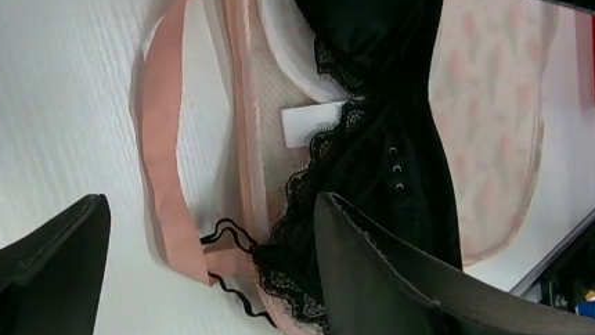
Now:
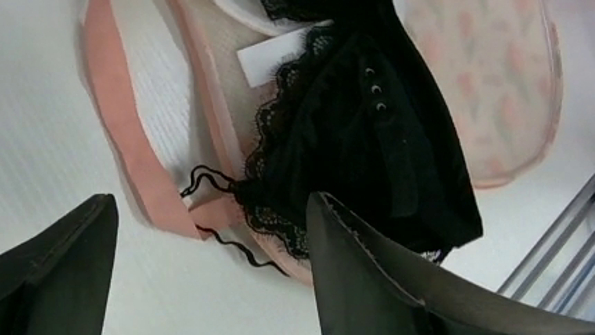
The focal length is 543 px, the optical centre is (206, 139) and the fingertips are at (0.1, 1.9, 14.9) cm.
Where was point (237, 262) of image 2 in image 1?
[234, 310]
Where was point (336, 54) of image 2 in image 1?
[367, 130]
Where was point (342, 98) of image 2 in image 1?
[362, 170]
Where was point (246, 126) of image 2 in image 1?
[276, 187]
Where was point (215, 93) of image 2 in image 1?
[253, 148]
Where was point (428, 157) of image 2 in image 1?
[429, 236]
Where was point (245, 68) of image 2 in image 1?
[285, 128]
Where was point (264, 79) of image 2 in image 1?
[300, 143]
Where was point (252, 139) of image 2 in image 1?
[280, 205]
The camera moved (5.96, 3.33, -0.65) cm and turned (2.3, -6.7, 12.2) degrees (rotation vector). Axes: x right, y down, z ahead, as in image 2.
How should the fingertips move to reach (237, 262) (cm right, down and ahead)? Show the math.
Match in image 1: (234, 310)
Lens distortion: small
Corrected for the turn = (234, 310) rotated by (-2.3, 6.7, -12.2) degrees = (338, 320)
Disparity in x = 338 - 237 = 101 px
Pixels from centre = 338 - 206 = 132 px
Depth = (focal length · move right - pixels from centre · move ahead) / disparity = (543 · 5.96 - 132 · (-0.65)) / 101 = (3236.28 - (-85.8)) / 101 = 3322.08 / 101 = 32.9 cm
Right of the camera = (x - centre x) · depth / focal length = (237 - 206) · 32.9 / 543 = 1.9 cm
Down from the camera = (y - centre y) · depth / focal length = (262 - 139) · 32.9 / 543 = 7.5 cm
Offset = (right, down, depth) - fingertips = (1.9, 7.5, 32.9) - (0.1, 1.9, 14.9) = (1.8, 5.6, 18.0) cm
Between the fingers? no
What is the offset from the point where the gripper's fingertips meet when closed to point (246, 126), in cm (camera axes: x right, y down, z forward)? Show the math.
Match in image 1: (276, 187)
Lens distortion: small
Corrected for the turn = (276, 187) rotated by (-2.3, 6.7, -12.2) degrees = (353, 187)
Disparity in x = 353 - 246 = 107 px
Pixels from centre = 353 - 206 = 147 px
Depth = (focal length · move right - pixels from centre · move ahead) / disparity = (543 · 5.96 - 147 · (-0.65)) / 107 = (3236.28 - (-95.55)) / 107 = 3331.83 / 107 = 31.1 cm
Right of the camera = (x - centre x) · depth / focal length = (246 - 206) · 31.1 / 543 = 2.3 cm
Down from the camera = (y - centre y) · depth / focal length = (126 - 139) · 31.1 / 543 = -0.7 cm
Offset = (right, down, depth) - fingertips = (2.3, -0.7, 31.1) - (0.1, 1.9, 14.9) = (2.2, -2.6, 16.2) cm
Between the fingers? no
